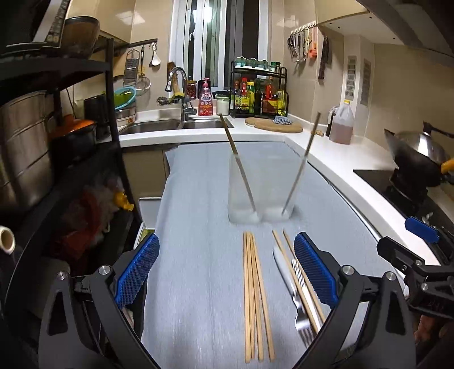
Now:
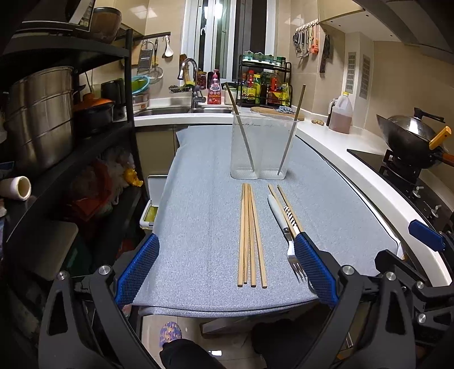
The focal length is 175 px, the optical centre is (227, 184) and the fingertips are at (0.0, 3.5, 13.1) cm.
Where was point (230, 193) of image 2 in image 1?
[230, 247]
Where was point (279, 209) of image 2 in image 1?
[286, 265]
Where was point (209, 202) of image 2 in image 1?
[207, 263]
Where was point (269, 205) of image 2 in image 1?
[276, 261]
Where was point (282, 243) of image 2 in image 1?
[290, 309]
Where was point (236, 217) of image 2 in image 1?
[239, 282]
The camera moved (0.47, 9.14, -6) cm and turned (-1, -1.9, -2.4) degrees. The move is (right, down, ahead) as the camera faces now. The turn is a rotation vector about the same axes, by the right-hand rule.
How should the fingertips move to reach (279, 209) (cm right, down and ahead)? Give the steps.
In image 1: (286, 265)
Lens distortion: too large to triangulate
Depth by eye ≈ 31.5 cm
Right of the camera ≈ 9.6 cm
Down from the camera ≈ 4.6 cm
Offset = (right, down, depth) − fingertips = (9.6, 4.6, 31.5) − (0.0, 3.5, 13.1) = (9.6, 1.1, 18.4) cm
Between the fingers? no
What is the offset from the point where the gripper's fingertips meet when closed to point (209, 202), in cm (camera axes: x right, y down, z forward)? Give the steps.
In image 1: (207, 263)
Lens distortion: too large to triangulate
Depth by eye ≈ 33.7 cm
Right of the camera = (x − centre x) × depth ÷ focal length = (209 − 227) × 33.7 ÷ 175 = -3.5 cm
Down from the camera = (y − centre y) × depth ÷ focal length = (202 − 184) × 33.7 ÷ 175 = 3.5 cm
Offset = (right, down, depth) − fingertips = (-3.5, 3.5, 33.7) − (0.0, 3.5, 13.1) = (-3.5, 0.0, 20.6) cm
Between the fingers? no
